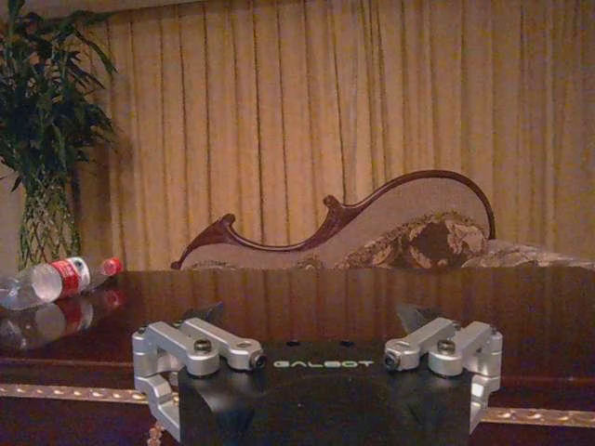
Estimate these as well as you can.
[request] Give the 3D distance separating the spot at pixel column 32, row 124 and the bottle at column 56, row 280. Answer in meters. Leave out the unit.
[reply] 1.78
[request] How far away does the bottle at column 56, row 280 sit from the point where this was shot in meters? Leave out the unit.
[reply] 0.56
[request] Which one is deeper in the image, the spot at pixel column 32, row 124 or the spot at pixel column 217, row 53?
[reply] spot at pixel column 217, row 53
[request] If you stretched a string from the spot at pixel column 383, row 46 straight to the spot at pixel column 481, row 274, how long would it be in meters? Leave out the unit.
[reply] 2.11
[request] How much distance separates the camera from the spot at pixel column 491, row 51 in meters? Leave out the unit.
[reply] 2.25
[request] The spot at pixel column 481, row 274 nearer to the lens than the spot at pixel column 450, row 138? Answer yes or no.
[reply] Yes.
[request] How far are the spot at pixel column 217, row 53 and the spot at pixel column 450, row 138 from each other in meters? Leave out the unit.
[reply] 1.66
